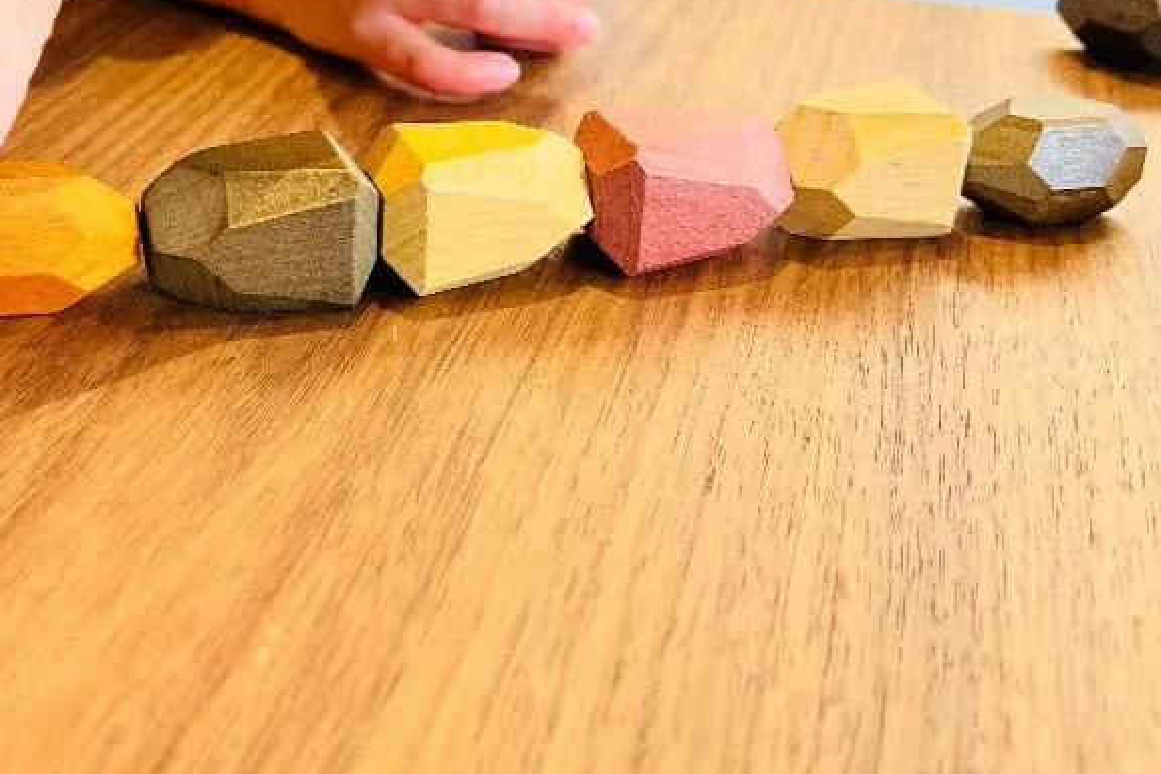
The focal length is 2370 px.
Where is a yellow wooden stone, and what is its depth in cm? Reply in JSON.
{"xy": [474, 200], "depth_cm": 51.6}
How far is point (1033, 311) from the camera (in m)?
0.524
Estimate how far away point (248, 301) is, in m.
0.508
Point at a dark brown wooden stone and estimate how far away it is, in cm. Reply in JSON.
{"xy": [263, 226], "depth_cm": 50.2}
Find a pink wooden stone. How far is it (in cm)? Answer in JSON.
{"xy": [680, 184], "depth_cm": 52.8}
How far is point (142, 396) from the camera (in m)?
0.482
